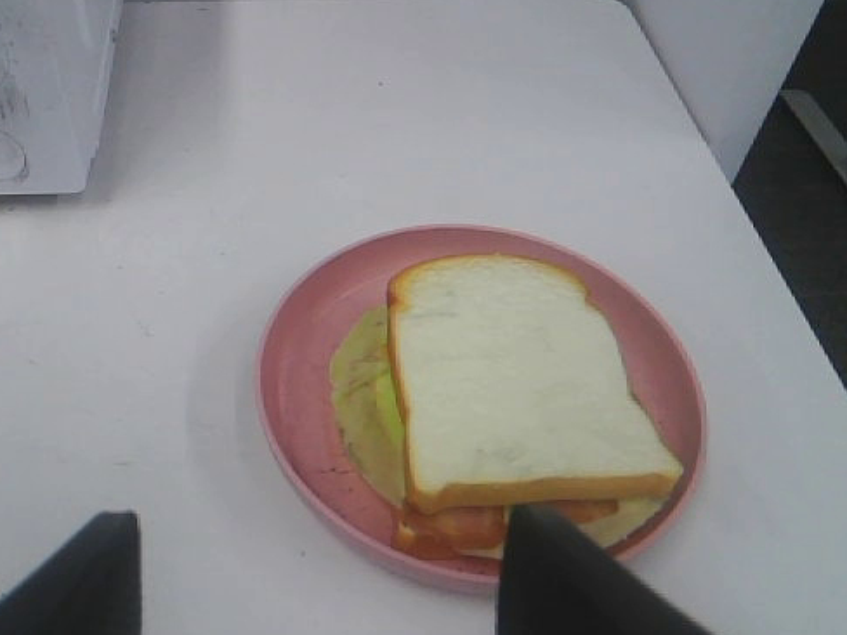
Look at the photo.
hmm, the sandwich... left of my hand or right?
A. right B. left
A

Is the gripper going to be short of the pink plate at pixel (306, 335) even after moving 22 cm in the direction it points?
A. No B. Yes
B

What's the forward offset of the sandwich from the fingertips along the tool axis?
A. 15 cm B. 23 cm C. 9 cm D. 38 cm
B

